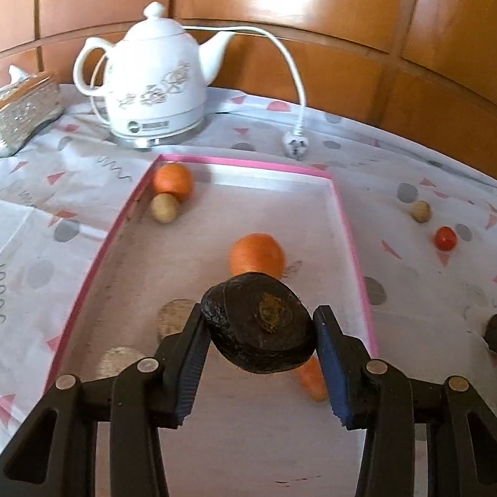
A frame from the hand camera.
**Keeping the small tan fruit at pixel [165, 208] visible while masking the carrot, from which side of the image should a card slide in: right or left?**
right

**Would the claim 'the small tan fruit at pixel [165, 208] sits to the left of the dark brown round fruit at pixel [259, 323] from the camera's view' be accurate?**
yes

**To slide the pink-rimmed tray at pixel [349, 238] toward the centre of the photo, which side of it should I push, right or left?**
right

**If the small tan fruit at pixel [165, 208] were perfectly sharp in this shot, would any blur on the carrot come from it being behind the focus or in front of the focus?**
in front of the focus

**Suppose a laser rangefinder on the camera measures both. Which reflection returns sooner, the dark brown round fruit at pixel [259, 323] or the white electric kettle?**
the dark brown round fruit

**To get the white electric kettle sliding away from the dark brown round fruit at pixel [259, 323], which side of it do I hit, left or right, camera view?**
right

